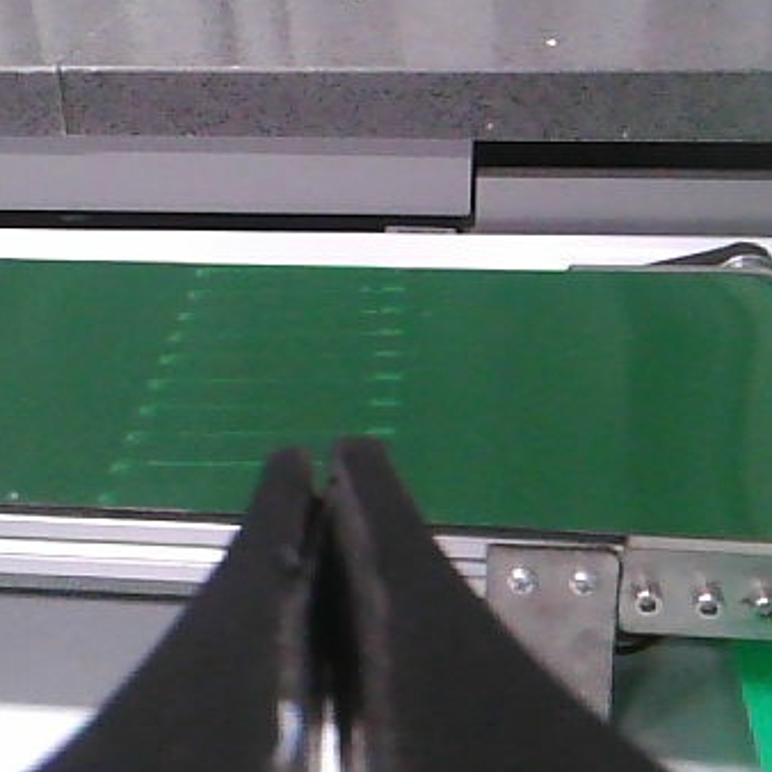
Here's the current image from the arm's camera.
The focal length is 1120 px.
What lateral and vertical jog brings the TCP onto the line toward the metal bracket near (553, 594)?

Right 58 mm; down 124 mm.

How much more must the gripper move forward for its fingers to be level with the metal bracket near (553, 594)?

~146 mm.

